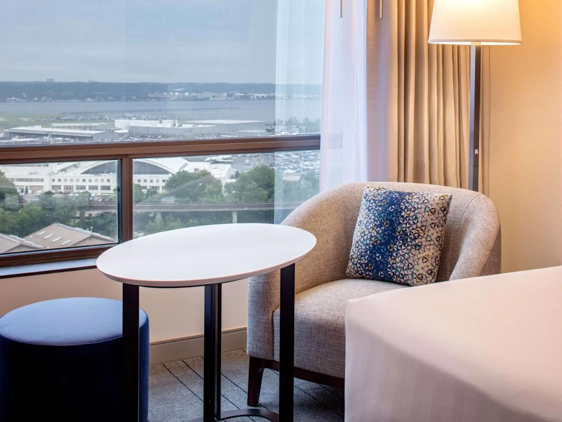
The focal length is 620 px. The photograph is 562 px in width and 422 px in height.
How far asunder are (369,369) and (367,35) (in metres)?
2.02

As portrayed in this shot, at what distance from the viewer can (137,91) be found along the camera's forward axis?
3.01m

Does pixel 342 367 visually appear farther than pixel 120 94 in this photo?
No

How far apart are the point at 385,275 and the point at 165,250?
107 cm

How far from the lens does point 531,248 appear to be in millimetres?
3390

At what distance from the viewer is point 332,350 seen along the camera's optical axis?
2.31 m

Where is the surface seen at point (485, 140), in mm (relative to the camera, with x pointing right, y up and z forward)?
(1186, 412, 3598)

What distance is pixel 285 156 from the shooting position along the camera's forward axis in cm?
332

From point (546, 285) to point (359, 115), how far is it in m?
1.64

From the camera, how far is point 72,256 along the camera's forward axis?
9.68ft

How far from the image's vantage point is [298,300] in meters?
2.48

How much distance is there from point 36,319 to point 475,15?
7.32 ft

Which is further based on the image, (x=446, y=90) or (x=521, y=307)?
(x=446, y=90)

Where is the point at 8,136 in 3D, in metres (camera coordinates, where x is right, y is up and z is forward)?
(-1.23, 0.34, 2.79)

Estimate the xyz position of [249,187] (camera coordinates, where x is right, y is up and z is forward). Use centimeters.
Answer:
(-17, 12, 330)

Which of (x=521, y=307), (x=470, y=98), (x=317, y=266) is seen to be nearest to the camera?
(x=521, y=307)

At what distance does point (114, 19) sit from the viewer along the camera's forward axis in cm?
290

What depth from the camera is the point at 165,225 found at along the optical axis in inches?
123

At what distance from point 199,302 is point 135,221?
51 centimetres

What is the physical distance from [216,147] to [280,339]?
1373 mm

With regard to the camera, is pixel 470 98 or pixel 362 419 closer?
pixel 362 419

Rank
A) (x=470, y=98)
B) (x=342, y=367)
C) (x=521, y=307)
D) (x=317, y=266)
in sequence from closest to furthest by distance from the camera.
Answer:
(x=521, y=307), (x=342, y=367), (x=317, y=266), (x=470, y=98)

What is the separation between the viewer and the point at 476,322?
156 cm
